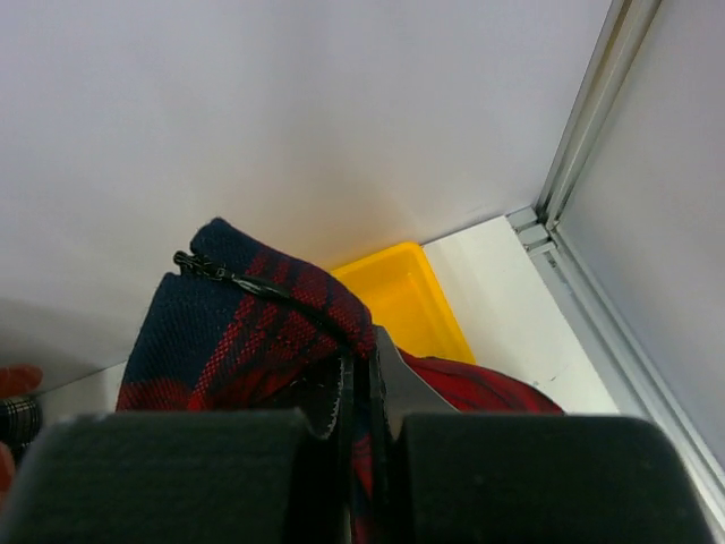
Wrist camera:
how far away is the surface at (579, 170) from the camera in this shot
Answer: Approx. 20.3 inches
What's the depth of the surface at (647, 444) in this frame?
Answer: Approx. 1.3 inches
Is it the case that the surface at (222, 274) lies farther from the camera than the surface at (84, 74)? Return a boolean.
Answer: False
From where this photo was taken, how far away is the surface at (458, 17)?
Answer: Approx. 12.2 inches
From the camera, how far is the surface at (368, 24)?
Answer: Approx. 11.5 inches
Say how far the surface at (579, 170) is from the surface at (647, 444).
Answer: Approx. 21.7 inches
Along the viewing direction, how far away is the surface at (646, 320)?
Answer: Approx. 20.0 inches
